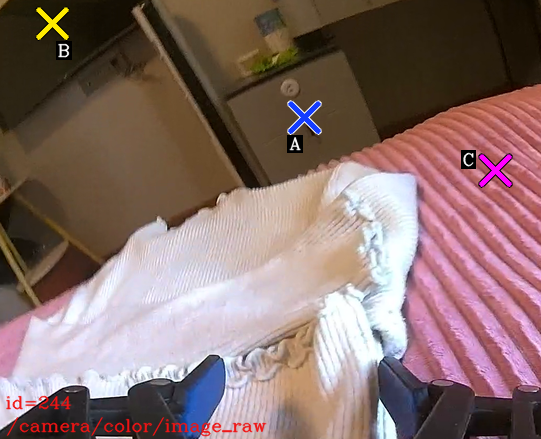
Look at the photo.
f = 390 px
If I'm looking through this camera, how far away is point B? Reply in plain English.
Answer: Point B is at a depth of 1.4 m.
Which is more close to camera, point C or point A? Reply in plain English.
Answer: Of point C and point A, the shallower in depth is point C.
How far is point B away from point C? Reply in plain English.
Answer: The Euclidean distance from point B to point C measures 1.9 m.
